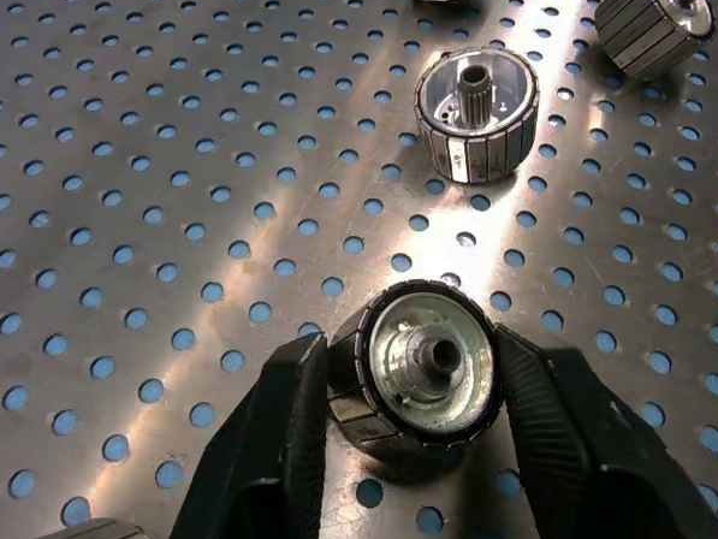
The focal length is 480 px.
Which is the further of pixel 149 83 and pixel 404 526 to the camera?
pixel 149 83

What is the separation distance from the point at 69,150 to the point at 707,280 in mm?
214

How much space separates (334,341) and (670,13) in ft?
0.502

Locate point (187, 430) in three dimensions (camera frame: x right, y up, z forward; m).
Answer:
(-0.044, -0.042, 0.122)

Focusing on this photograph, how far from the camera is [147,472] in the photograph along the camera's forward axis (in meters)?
0.117

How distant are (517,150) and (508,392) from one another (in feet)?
0.269

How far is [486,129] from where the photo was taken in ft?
0.459

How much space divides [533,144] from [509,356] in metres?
0.097

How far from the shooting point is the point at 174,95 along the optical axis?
0.591 ft

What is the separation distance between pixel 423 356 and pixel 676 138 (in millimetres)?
138

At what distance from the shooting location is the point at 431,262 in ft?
0.473

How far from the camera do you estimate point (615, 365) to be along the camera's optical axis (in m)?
0.128

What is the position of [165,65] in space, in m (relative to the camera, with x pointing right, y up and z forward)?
(-0.076, 0.080, 0.188)

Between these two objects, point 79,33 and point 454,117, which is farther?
point 79,33

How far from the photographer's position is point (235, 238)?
0.490 ft

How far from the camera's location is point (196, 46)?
19.3 cm

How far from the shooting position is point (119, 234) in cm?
15.1

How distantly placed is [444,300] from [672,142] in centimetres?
12.2

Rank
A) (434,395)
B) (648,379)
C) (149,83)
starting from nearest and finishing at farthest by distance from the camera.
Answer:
(434,395)
(648,379)
(149,83)

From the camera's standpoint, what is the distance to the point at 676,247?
0.477 feet

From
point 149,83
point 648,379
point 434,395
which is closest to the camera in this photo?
point 434,395

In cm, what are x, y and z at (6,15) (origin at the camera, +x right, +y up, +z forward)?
(-14.9, 10.8, 20.3)

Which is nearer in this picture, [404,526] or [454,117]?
[404,526]
